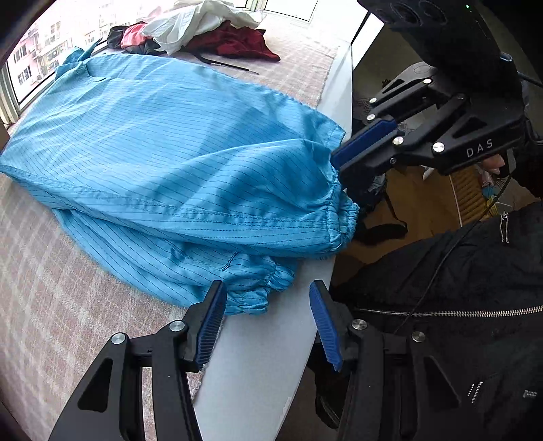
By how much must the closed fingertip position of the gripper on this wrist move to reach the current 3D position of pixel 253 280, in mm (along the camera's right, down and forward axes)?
(-10, 3, 22)

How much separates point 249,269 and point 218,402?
12.3 centimetres

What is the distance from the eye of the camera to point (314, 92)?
1.208 ft

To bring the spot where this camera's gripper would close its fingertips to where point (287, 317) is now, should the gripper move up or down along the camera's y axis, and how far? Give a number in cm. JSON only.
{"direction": "down", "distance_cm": 4.4}

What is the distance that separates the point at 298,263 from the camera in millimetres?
196

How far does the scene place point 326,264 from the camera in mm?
203

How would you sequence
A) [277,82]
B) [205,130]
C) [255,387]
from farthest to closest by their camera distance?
[277,82]
[205,130]
[255,387]

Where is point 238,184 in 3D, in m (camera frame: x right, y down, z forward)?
(-0.022, -0.033, 0.150)

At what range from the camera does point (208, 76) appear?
249mm

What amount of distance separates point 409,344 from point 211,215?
0.459ft

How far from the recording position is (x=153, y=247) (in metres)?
0.146

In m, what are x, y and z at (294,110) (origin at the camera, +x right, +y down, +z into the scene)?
(0.036, -0.165, 0.254)

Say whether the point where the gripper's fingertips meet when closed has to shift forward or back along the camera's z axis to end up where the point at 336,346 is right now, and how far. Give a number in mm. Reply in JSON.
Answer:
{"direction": "back", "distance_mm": 60}

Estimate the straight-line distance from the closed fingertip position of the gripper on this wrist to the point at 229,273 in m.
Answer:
0.032

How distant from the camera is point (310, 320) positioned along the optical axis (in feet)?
0.582

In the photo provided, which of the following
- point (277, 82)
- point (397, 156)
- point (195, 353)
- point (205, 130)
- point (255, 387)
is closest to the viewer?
point (195, 353)

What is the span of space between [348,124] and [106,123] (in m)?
0.394

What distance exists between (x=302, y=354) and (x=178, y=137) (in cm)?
24.1

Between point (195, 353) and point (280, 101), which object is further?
point (280, 101)

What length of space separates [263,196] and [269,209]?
1.1 centimetres

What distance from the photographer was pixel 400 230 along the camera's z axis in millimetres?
1025

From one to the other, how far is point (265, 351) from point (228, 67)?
468 mm

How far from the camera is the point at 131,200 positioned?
137 mm

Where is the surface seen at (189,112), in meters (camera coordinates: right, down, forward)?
(-0.090, -0.135, 0.201)

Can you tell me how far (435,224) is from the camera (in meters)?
1.157

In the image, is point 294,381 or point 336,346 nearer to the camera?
point 336,346
